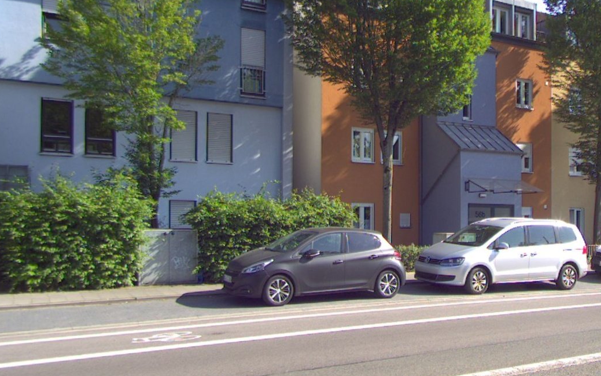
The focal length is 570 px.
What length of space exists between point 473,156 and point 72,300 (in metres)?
14.3

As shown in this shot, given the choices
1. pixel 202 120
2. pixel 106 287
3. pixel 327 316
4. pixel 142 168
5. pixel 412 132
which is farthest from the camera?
pixel 412 132

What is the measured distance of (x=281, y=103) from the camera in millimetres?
19140

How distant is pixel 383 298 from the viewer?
11.7 m

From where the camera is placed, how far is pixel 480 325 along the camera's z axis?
7.93m

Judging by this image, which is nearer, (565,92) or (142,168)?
(142,168)

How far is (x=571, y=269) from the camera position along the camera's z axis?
14189 mm

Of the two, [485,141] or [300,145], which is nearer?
[485,141]

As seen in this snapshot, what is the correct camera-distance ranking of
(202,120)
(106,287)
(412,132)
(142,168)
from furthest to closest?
(412,132) → (202,120) → (142,168) → (106,287)

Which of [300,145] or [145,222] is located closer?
[145,222]

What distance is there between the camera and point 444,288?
13022 millimetres

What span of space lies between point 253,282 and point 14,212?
210 inches

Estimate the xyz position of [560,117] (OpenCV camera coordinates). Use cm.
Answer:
(1195, -312, 2534)

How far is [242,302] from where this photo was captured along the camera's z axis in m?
11.0

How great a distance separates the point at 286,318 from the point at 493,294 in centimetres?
557

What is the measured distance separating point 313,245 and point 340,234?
4.09 ft

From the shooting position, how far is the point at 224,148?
1861 cm

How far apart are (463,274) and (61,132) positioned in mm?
11771

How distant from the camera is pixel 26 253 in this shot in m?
12.4

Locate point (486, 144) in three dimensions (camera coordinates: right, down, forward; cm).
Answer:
(680, -152, 2043)

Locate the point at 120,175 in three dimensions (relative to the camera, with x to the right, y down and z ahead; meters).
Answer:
(-4.24, -0.28, 13.97)

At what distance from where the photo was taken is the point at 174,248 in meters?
13.9

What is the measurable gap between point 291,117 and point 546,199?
12010mm
